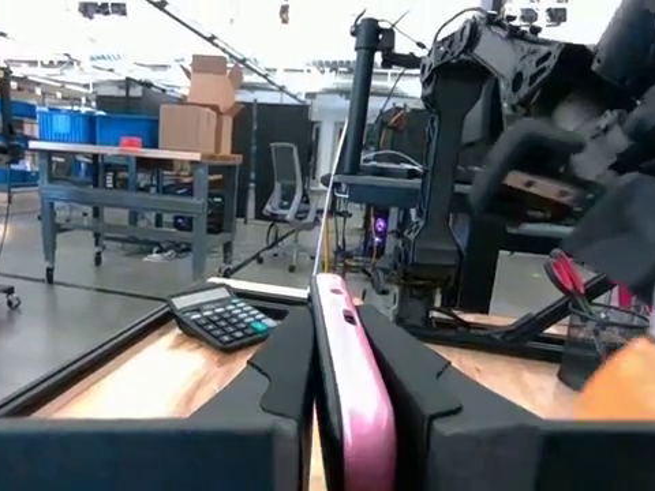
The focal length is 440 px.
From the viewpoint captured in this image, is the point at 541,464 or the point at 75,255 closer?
the point at 541,464

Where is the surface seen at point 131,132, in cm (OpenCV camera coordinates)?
(-150.2, -86.3, 326.8)

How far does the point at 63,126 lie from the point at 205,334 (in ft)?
11.407

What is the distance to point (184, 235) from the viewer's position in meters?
3.439

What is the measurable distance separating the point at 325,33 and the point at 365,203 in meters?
4.966

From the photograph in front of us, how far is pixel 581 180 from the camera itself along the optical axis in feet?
0.898

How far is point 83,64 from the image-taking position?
535.3 cm

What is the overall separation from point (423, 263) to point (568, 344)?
215 millimetres

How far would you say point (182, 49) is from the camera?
5.480 metres

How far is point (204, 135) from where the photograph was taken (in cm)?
317.8

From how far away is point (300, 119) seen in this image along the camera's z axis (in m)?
5.478

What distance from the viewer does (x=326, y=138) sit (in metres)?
5.582

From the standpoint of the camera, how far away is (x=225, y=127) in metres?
3.454

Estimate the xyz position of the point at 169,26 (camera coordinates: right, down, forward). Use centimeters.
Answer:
(-198.5, -275.4, 539.1)

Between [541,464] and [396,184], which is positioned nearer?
[541,464]

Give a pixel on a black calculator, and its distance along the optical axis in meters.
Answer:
[219, 321], 0.654 meters

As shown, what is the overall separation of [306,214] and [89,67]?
11.261 ft

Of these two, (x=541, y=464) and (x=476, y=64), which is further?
(x=476, y=64)
